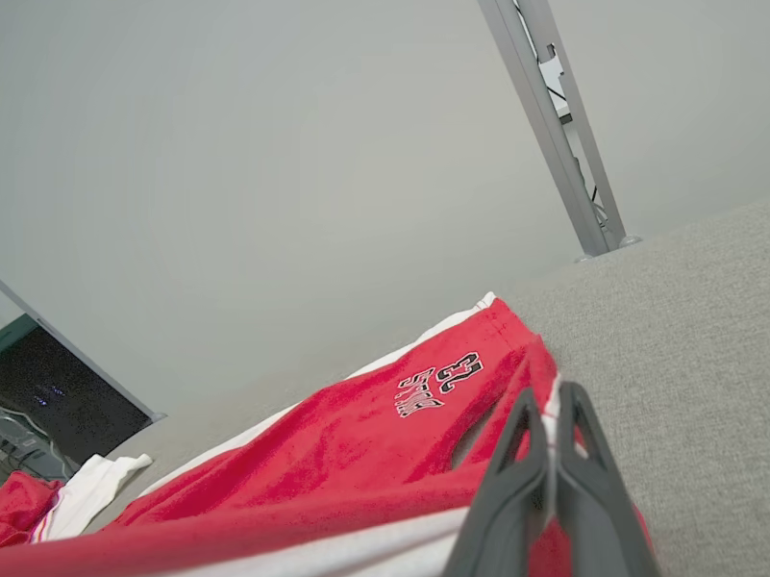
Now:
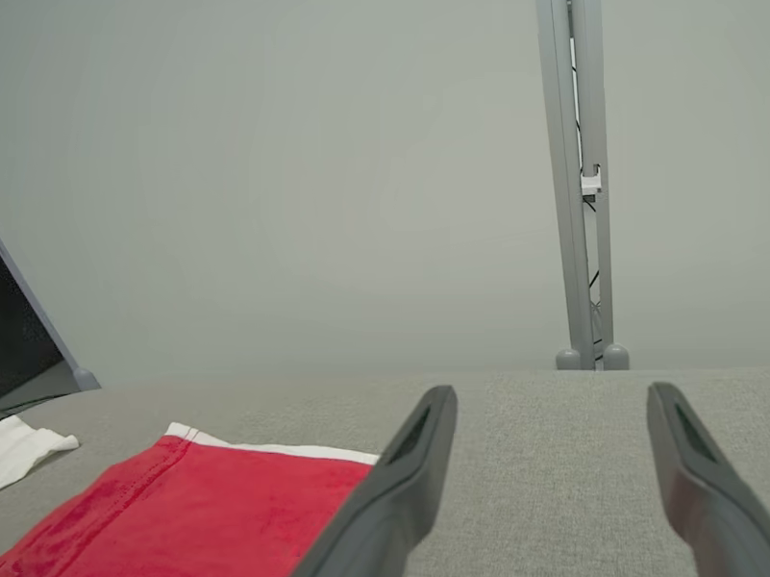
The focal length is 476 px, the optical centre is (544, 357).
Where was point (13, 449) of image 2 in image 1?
[101, 481]
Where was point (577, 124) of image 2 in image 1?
[516, 7]
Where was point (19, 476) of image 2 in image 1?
[109, 500]
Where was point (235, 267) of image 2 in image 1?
[249, 276]
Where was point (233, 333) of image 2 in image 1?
[271, 339]
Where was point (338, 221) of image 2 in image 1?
[322, 198]
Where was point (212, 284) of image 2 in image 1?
[236, 299]
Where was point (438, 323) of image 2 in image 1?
[450, 270]
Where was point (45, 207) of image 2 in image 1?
[69, 276]
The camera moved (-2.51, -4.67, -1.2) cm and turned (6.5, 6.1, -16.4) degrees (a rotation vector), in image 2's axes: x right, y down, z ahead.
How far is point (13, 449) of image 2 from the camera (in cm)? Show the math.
Match in image 1: (101, 481)
Lens distortion: too large to triangulate
Estimated depth ≈ 40.3 cm
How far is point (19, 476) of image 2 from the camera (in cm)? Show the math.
Match in image 1: (109, 500)
Lens distortion: too large to triangulate
Estimated depth ≈ 36.5 cm
